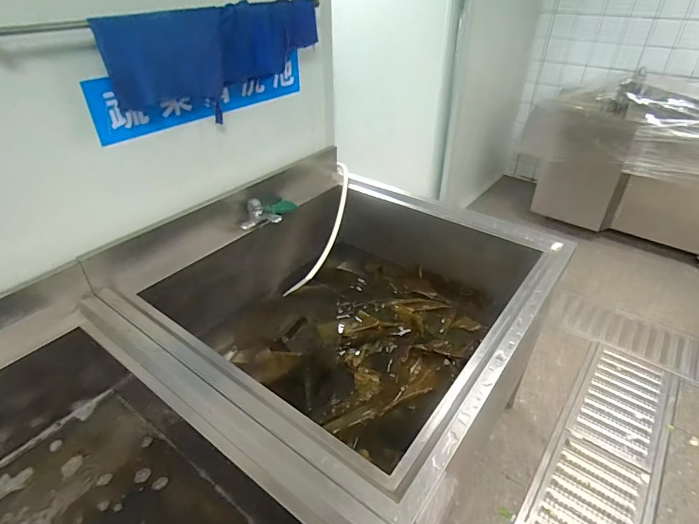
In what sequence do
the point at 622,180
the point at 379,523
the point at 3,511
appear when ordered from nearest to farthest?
the point at 379,523 → the point at 3,511 → the point at 622,180

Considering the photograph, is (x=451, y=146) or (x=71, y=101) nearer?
(x=71, y=101)

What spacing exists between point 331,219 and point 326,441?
1.01 meters

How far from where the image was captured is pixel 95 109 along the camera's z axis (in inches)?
37.58

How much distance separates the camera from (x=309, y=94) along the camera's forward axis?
1.47 meters

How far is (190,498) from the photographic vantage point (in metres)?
0.89

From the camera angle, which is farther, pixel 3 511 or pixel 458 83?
pixel 458 83

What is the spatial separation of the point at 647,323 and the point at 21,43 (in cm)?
248.3

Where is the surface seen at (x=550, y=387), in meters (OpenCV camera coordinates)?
(0.820, 0.512, 1.716)

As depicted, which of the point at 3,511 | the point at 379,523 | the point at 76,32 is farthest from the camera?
the point at 76,32

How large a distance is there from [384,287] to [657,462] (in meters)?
1.12

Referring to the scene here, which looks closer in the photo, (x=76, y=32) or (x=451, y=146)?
(x=76, y=32)

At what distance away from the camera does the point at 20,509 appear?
0.87 metres

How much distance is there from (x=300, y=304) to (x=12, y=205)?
0.92 meters

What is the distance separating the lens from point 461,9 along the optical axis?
2135 millimetres

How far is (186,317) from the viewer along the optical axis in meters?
1.27

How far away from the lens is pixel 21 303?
0.94 metres

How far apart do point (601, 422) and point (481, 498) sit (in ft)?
1.98

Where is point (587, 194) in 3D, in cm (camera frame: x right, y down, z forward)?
(139.3, -39.5, 246.1)

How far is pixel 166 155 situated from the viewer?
1.19 m

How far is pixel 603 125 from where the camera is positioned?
2.27 metres

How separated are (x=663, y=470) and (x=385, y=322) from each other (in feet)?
3.55

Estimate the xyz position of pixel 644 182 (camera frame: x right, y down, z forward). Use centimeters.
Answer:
(158.6, -42.9, 225.8)
